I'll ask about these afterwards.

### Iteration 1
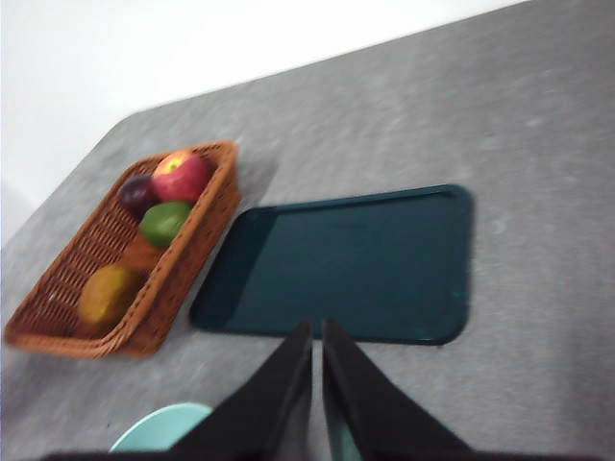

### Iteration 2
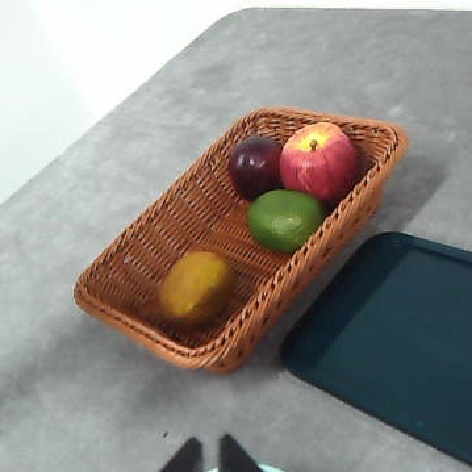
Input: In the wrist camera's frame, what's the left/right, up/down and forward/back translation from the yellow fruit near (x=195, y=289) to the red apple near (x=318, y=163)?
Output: 0.106 metres to the right, 0.109 metres up and 0.010 metres forward
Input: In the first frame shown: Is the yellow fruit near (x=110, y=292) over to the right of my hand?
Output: no
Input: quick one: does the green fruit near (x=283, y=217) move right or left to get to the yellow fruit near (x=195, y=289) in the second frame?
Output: left
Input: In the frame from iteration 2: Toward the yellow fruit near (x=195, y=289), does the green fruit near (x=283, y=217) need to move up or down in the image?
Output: down
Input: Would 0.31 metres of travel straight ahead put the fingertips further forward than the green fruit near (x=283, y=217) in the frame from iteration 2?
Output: no
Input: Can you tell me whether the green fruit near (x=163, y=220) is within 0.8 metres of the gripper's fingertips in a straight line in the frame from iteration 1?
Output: yes
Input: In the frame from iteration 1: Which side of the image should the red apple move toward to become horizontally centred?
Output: right
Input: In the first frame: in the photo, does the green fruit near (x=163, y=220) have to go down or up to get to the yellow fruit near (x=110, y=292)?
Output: down
